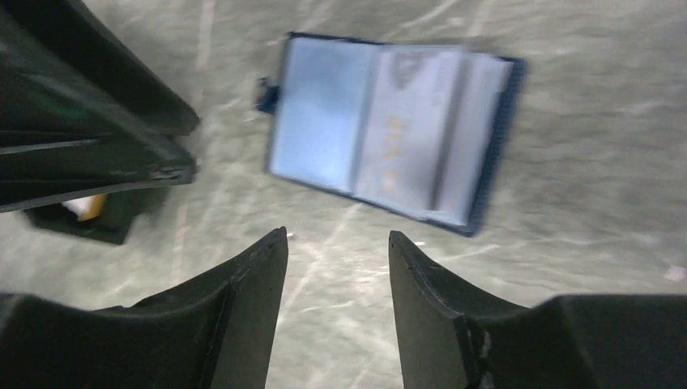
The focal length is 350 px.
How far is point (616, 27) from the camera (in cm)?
17.5
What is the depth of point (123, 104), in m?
0.175
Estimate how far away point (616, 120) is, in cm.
17.8
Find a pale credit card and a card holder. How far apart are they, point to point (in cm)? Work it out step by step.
Pale credit card: at (404, 130), depth: about 20.9 cm
Card holder: at (392, 113), depth: about 21.2 cm
Gap in the image plane: about 1.3 cm
Depth gap = 21.2 - 20.9 = 0.3 cm
Total distance = sqrt(gap in the image plane^2 + depth gap^2) = sqrt(1.3^2 + 0.3^2) = 1.3 cm
